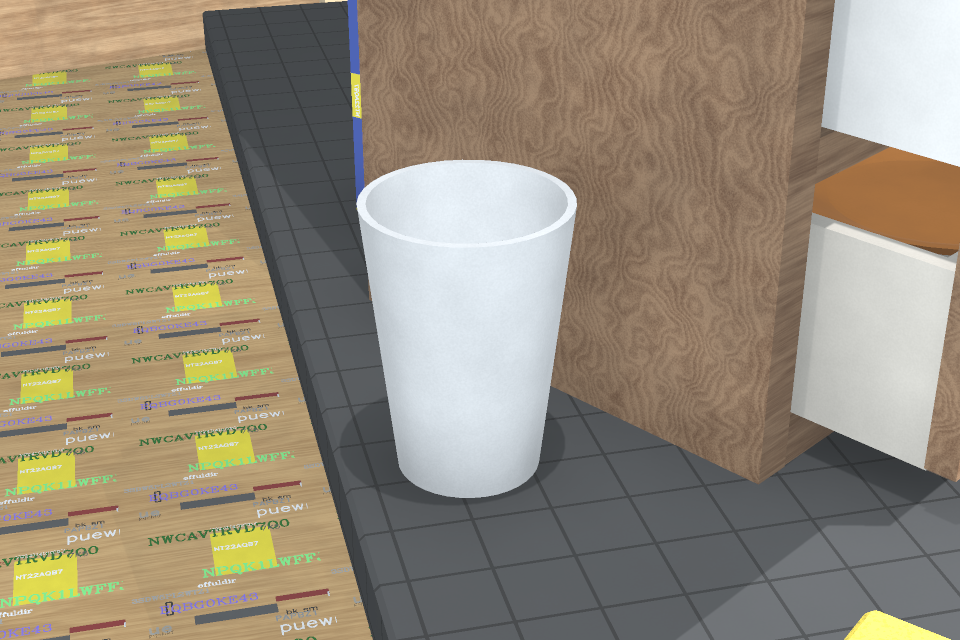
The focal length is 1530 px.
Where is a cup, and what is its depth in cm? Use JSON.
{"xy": [467, 315], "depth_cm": 49.2}
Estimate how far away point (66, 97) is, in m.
3.373
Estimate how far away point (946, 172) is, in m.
0.737
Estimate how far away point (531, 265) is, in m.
0.489
